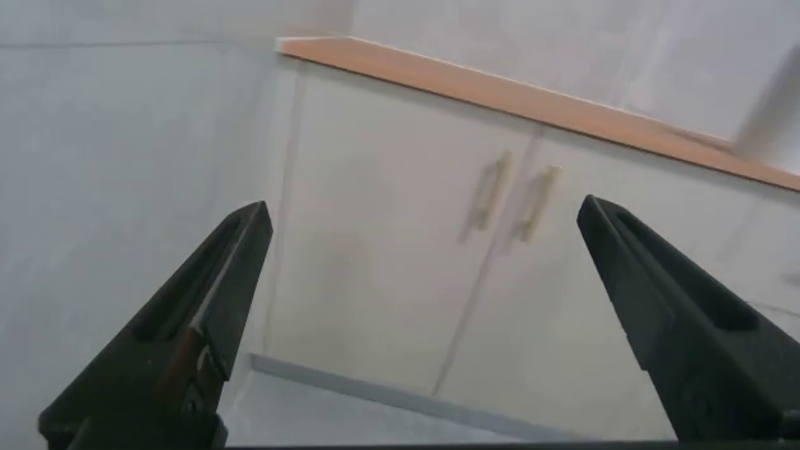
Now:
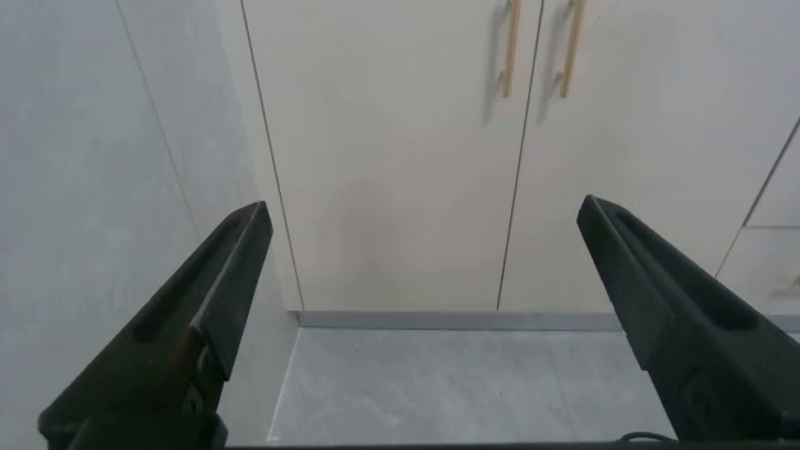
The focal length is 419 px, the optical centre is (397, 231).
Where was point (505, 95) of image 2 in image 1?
[481, 227]
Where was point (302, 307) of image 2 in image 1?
[262, 352]
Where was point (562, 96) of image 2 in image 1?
[524, 240]
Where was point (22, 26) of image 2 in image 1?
[152, 122]
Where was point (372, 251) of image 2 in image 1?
[340, 319]
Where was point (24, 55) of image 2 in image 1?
[146, 142]
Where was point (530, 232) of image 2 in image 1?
[477, 336]
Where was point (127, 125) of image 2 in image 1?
[188, 192]
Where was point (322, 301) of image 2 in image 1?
[283, 351]
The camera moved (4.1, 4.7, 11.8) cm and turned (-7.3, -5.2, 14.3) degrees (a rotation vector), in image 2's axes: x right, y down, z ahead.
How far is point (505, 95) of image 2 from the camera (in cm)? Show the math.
Match in image 1: (481, 227)
Lens distortion: small
Corrected for the turn = (481, 227) rotated by (7.3, 5.2, -14.3) degrees = (512, 147)
Disparity in y = 147 - 95 = 52 px
Pixels from centre = 147 - 231 = -84 px
Depth = (focal length * move down - pixels from centre * move ahead) / disparity = (419 * 4.7 - (-84) * 11.8) / 52 = (1969.3 - (-991.2)) / 52 = 2960.5 / 52 = 56.9 cm
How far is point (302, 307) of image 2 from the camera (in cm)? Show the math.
Match in image 1: (262, 352)
Lens distortion: small
Corrected for the turn = (262, 352) rotated by (7.3, 5.2, -14.3) degrees = (332, 318)
Disparity in x = 332 - 302 = 30 px
Pixels from centre = 332 - 397 = -65 px
Depth = (focal length * move right - pixels from centre * move ahead) / disparity = (419 * 4.1 - (-65) * 11.8) / 30 = (1717.9 - (-767)) / 30 = 2484.9 / 30 = 82.8 cm
